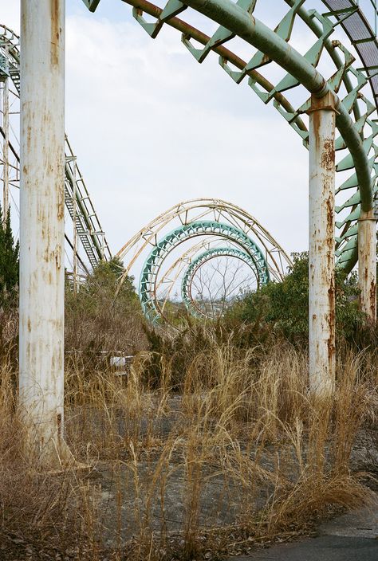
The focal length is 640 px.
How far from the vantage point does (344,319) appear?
989 centimetres

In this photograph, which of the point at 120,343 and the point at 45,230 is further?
the point at 120,343

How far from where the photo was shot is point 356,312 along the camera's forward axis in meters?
10.1

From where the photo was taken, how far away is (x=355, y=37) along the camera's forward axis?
30.1ft

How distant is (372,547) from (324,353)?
3.85m

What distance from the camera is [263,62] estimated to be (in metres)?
6.79

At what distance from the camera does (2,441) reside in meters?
3.85

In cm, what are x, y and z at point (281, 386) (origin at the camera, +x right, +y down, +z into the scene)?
(93, 106, 638)

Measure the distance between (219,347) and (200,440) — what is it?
285 centimetres

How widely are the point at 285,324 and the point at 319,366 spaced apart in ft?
9.36

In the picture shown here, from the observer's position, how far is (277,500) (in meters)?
3.79

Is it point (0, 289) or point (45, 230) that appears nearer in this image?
point (45, 230)

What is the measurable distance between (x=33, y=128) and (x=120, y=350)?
7.26 metres

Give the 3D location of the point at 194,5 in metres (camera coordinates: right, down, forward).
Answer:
(0.04, -2.37, 5.48)

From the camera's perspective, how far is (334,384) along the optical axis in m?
6.69

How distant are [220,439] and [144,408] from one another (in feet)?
4.51

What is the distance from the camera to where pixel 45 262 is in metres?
4.39

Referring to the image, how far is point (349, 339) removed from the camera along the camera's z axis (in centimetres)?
987

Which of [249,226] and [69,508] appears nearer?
[69,508]

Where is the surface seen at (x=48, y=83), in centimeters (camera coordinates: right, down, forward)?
(-97, -137, 441)

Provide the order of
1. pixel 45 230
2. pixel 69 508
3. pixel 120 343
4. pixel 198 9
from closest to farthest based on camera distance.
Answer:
pixel 69 508
pixel 45 230
pixel 198 9
pixel 120 343

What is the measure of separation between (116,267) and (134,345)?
15312mm

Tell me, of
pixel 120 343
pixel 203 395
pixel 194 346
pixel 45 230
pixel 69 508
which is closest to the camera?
pixel 69 508
